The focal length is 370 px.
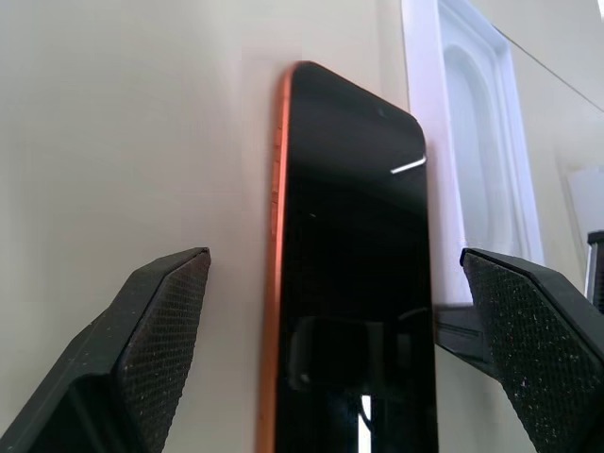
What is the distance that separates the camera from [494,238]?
0.209m

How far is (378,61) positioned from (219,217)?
0.391ft

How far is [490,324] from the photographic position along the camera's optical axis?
86 millimetres

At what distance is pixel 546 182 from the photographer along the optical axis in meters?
0.286

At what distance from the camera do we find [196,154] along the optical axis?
0.105 m

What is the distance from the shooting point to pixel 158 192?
9.7 centimetres

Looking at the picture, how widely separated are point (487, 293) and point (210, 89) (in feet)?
0.313

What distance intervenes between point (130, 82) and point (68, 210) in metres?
0.038

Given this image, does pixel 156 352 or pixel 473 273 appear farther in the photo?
pixel 473 273

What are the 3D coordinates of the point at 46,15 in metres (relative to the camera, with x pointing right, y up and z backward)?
(-0.063, 0.052, -0.090)

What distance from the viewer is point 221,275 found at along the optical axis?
0.338 feet

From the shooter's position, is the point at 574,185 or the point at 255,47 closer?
the point at 255,47

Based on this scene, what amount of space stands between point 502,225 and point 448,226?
8.0 cm

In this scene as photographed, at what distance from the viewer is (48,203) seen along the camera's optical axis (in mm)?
84

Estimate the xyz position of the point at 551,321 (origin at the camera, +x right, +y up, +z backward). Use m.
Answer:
(0.044, -0.017, -0.065)

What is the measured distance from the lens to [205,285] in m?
0.096

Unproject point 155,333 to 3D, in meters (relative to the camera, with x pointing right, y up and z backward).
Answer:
(-0.026, -0.019, -0.065)

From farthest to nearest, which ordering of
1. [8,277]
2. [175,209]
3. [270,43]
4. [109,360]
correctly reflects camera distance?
[270,43]
[175,209]
[8,277]
[109,360]

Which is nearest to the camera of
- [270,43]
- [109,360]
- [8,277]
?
[109,360]

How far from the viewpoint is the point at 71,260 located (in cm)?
8.4

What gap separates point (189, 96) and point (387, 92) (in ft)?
0.334

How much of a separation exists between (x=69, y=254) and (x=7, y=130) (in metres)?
0.031

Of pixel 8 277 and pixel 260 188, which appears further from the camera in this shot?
pixel 260 188
